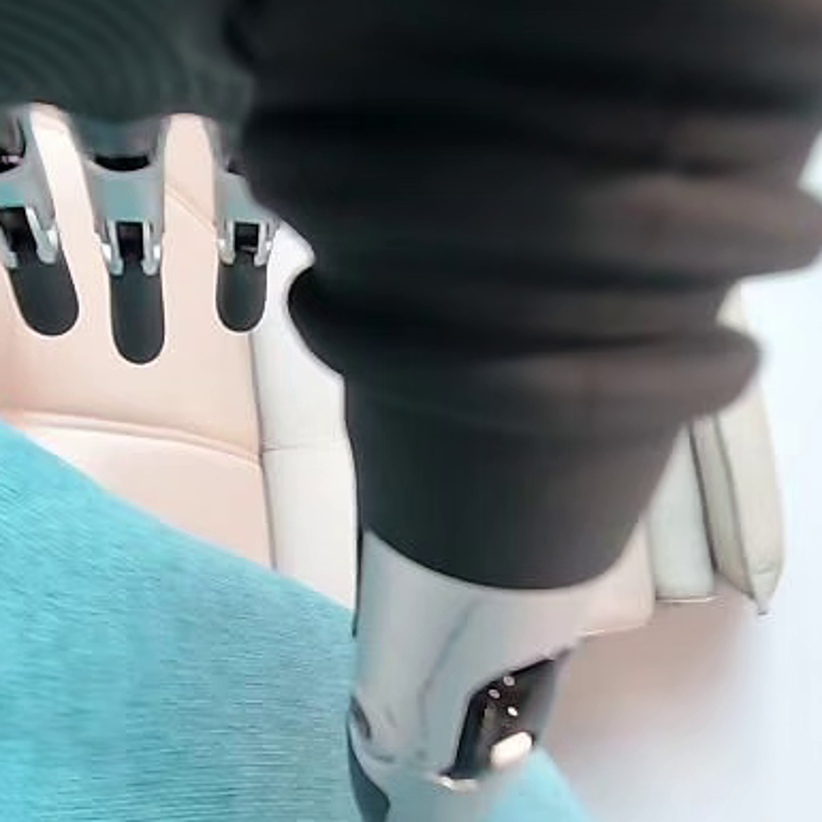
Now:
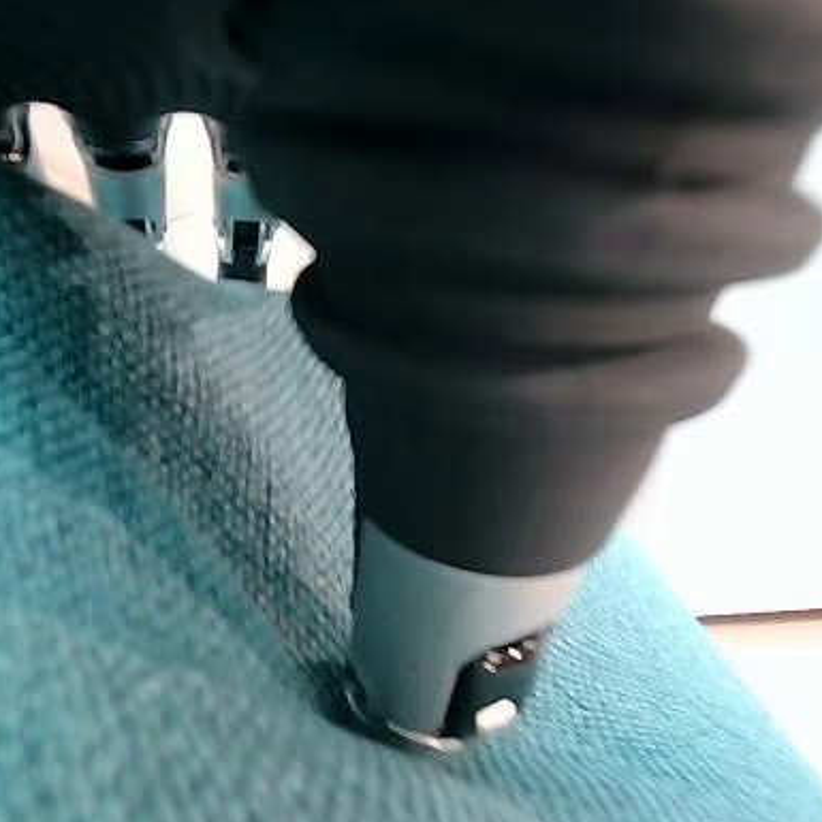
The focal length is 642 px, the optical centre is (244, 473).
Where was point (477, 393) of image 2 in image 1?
on the gripper
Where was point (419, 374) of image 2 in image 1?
on the gripper
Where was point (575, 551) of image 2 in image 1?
on the gripper
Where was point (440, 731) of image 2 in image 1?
on the gripper
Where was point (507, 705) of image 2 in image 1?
on the gripper
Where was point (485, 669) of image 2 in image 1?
on the gripper
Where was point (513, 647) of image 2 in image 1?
on the gripper
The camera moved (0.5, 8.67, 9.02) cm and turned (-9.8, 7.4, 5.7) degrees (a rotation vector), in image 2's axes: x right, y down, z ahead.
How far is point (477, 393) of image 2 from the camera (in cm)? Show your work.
Same point in image 1: it moves with the camera, so can't triangulate
Depth ≈ 5.9 cm
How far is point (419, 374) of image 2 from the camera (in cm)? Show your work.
Same point in image 1: it moves with the camera, so can't triangulate
Depth ≈ 6.0 cm
